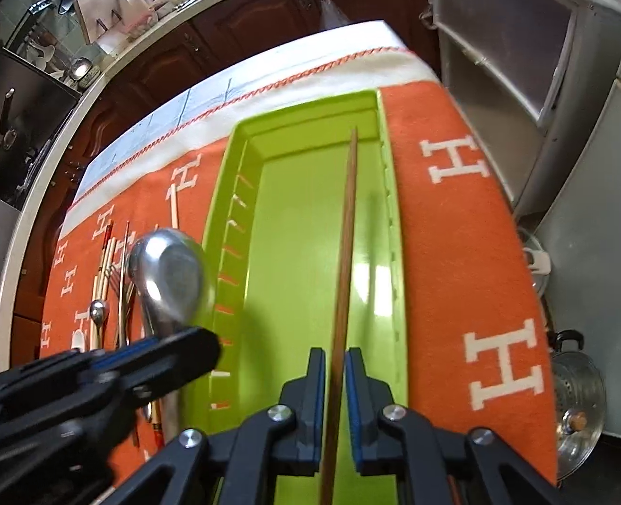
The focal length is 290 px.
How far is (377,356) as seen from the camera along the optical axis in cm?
15.6

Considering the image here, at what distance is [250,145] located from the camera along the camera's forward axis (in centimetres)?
23.1

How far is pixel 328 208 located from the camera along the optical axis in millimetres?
208

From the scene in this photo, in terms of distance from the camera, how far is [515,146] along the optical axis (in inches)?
22.43

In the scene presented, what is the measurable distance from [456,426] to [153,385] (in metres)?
0.151

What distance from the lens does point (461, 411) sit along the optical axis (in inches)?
5.00

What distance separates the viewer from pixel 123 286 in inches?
10.06

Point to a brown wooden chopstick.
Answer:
[346, 258]

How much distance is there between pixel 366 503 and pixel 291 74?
0.425m

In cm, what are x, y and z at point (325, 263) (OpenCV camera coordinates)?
(1.0, 0.7, 19.2)

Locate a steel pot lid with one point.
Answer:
[573, 410]

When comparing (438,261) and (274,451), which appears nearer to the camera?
(274,451)

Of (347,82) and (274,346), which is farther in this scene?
(347,82)

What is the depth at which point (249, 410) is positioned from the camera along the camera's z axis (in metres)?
0.169

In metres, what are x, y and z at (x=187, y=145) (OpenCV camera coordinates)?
(-0.155, -0.135, 0.322)

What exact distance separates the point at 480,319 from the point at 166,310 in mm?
164

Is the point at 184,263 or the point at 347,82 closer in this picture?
the point at 184,263

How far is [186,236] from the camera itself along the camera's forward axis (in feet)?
0.445

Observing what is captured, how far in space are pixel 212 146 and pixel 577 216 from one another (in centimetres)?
66.3
